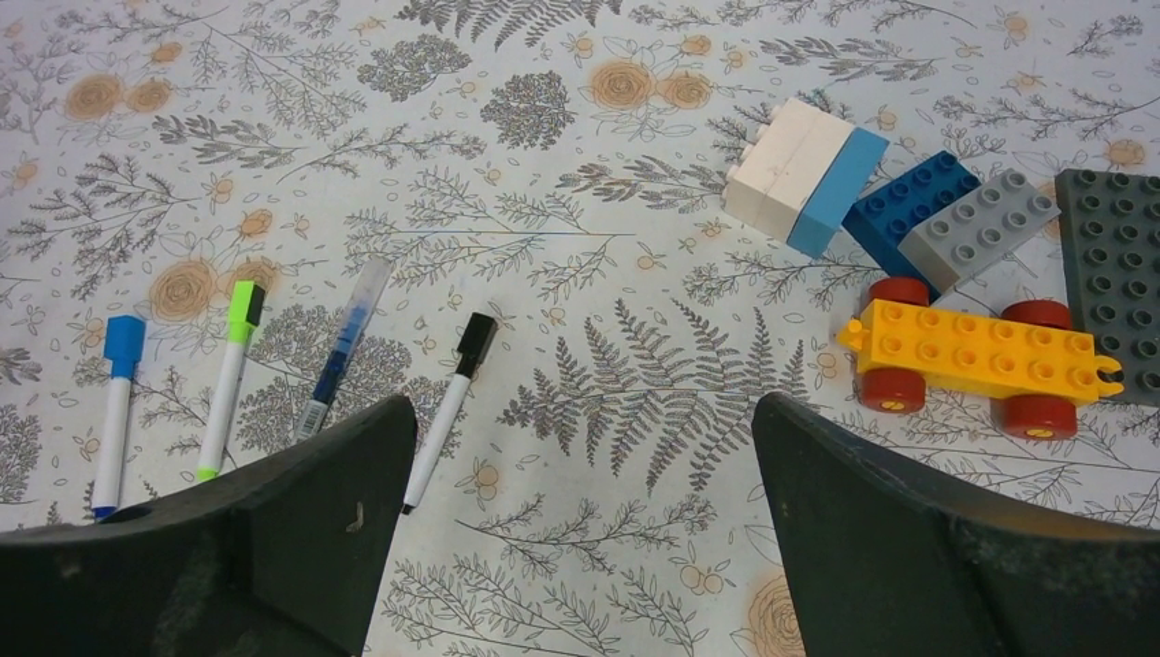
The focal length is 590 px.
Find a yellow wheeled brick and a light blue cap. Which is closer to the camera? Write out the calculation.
Yellow wheeled brick: pixel (978, 359), depth ≈ 26.0 cm
Light blue cap: pixel (123, 338), depth ≈ 31.6 cm
Compare the depths: 26.0 < 31.6
Closer: yellow wheeled brick
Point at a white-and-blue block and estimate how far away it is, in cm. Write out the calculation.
Position in the image: (805, 171)
Endpoints: (765, 232), (834, 116)
Apparent size = √((834 − 765)² + (232 − 116)²) = 135 px
Actual size ≈ 7.1 cm
Depth = focal length × actual size ÷ apparent size = 590 × 7.1 ÷ 135 = 31.0 cm
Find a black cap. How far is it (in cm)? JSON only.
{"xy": [475, 340], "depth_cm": 30.2}
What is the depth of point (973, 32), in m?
0.370
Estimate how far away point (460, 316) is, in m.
0.320
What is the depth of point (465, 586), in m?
0.270
